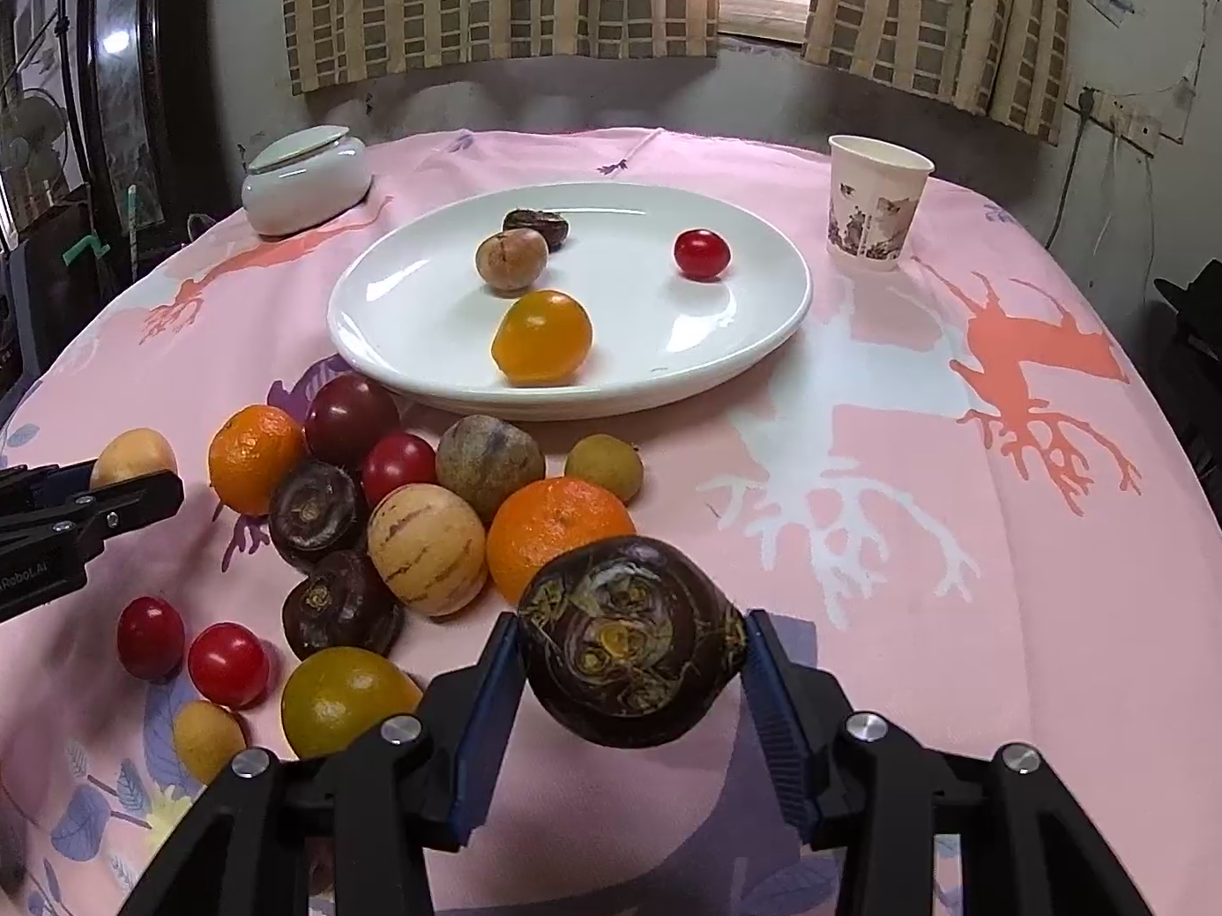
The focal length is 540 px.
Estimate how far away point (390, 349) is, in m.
0.246
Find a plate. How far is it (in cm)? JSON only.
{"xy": [411, 316], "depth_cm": 27.2}
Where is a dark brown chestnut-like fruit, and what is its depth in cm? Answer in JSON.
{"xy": [317, 514], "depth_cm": 16.7}
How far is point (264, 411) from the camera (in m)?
0.183
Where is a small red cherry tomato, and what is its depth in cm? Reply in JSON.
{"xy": [699, 251], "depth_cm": 28.4}
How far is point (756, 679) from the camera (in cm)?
10.2
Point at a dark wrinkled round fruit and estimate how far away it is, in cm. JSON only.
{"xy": [631, 642], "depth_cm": 10.0}
